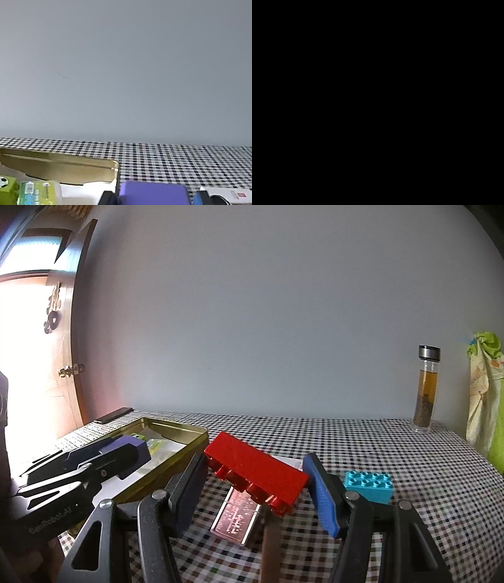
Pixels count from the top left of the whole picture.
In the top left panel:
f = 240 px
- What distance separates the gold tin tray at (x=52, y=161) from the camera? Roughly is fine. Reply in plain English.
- Looks like 31 centimeters.
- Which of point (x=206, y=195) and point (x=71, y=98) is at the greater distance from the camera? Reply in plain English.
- Point (x=71, y=98), it's more distant.
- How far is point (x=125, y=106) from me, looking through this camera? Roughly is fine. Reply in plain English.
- Roughly 53 centimeters.
